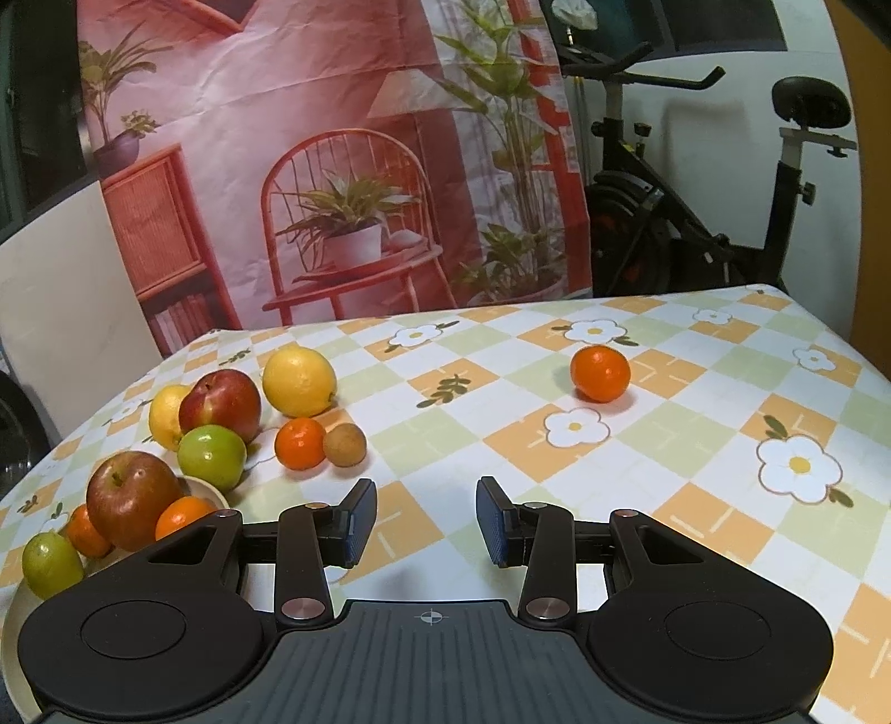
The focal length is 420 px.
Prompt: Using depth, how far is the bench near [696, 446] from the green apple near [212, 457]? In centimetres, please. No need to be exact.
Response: About 29 centimetres

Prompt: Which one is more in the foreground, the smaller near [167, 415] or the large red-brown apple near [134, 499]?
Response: The large red-brown apple

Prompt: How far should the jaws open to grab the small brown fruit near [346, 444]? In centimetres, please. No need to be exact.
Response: About 3 centimetres

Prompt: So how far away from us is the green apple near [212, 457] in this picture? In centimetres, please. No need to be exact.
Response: About 24 centimetres

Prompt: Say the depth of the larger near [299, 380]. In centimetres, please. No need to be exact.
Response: About 30 centimetres

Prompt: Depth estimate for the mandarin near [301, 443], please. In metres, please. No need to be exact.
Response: About 0.26 metres

